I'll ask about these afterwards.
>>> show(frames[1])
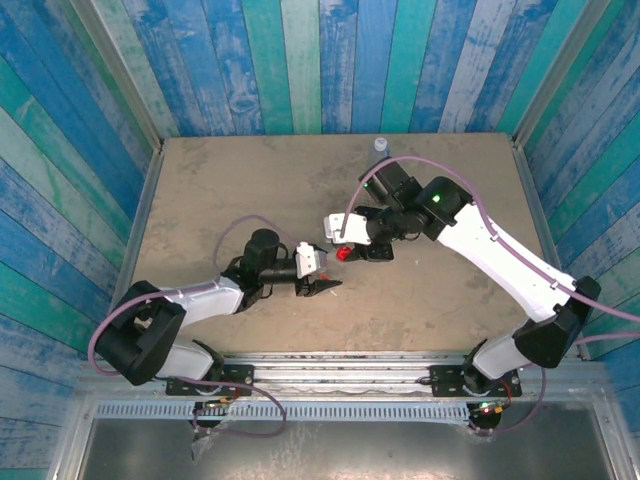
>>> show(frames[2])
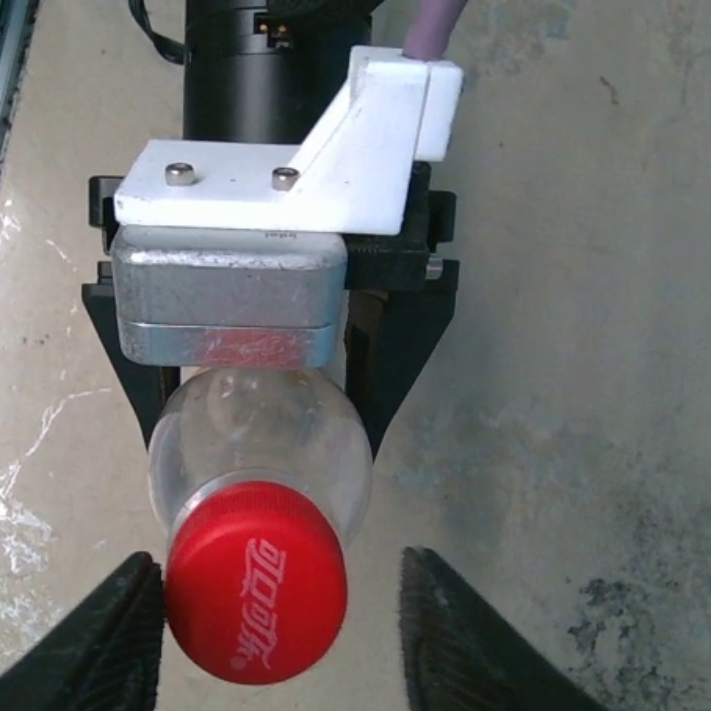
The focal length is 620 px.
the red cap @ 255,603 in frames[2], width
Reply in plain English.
Just about 0.028 m.
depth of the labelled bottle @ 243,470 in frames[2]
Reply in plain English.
I'd estimate 0.107 m.
